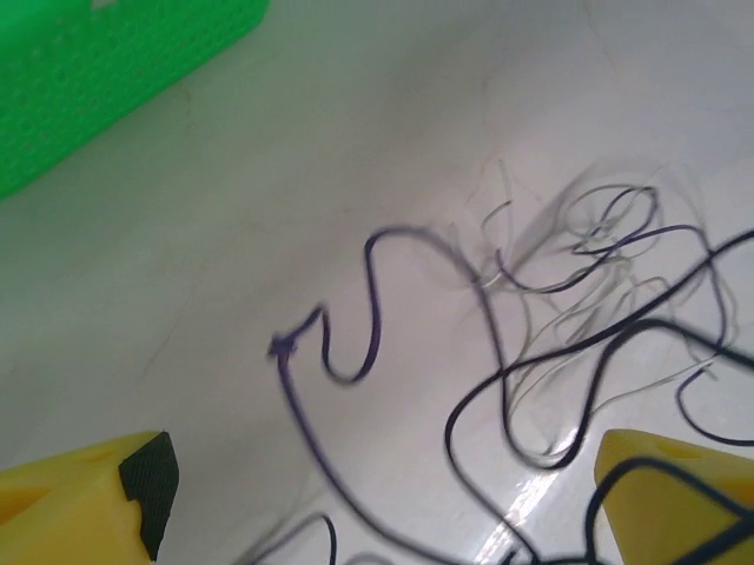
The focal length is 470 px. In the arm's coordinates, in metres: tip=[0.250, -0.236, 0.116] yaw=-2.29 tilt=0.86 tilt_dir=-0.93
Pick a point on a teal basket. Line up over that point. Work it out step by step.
Teal basket: pixel (83, 61)
Going straight down, the gripper lands at: (327, 462)
Gap right in the image ≈ -0.093 m
Gap up in the image ≈ 0.123 m
Image right, in the arm's axes = (cos(yaw), sin(yaw)) = (cos(-2.29), sin(-2.29)) = (-0.659, -0.752)
Image up, in the arm's axes = (-sin(yaw), cos(yaw)) = (0.752, -0.659)
Move = gap right · image right + gap up · image up = -0.093 · (-0.659, -0.752) + 0.123 · (0.752, -0.659) = (0.154, -0.011) m
New position = tip + move = (0.250, -0.236) + (0.154, -0.011) = (0.404, -0.247) m
Distance to move = √(0.154² + (-0.011)²) = 0.154 m
Already lined up (within 0.02 m)? 0.154 ≥ 0.02, so no
